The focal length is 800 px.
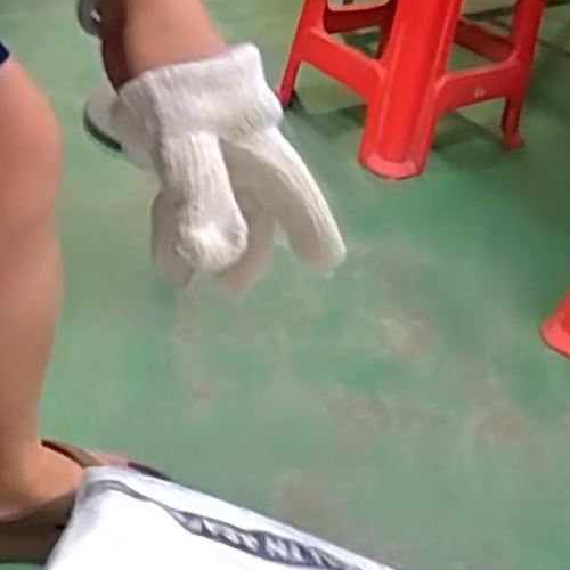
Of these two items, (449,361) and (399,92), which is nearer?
(449,361)

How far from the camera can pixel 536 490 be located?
36.80 inches

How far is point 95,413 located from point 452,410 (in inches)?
17.64

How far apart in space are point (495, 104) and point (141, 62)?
4.824ft

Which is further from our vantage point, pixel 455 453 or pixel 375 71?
pixel 375 71

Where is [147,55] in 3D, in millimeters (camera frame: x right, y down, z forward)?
(-58, -97, 333)

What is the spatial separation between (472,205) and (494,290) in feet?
1.056

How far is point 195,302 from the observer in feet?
3.723

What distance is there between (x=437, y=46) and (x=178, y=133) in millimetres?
1157

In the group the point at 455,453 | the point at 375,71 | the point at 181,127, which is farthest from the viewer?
the point at 375,71

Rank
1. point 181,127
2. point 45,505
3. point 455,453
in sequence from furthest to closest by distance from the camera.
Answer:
point 455,453 > point 45,505 > point 181,127

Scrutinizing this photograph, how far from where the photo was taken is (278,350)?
109.2cm

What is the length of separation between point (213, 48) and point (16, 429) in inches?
16.87

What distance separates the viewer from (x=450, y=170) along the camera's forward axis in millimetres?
1618

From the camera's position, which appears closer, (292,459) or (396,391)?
(292,459)

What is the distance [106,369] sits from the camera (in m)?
1.012

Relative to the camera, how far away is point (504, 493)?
93.0 cm

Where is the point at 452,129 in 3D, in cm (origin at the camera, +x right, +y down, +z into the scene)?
(33.9, -31.9, 168.5)

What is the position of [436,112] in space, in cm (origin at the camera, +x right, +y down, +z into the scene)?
(26.9, -31.1, 147.6)

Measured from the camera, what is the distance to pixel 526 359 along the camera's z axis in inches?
43.98

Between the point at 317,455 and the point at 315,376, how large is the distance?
14.4 cm

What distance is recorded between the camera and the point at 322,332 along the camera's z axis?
113.2 cm

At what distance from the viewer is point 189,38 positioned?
0.341 metres
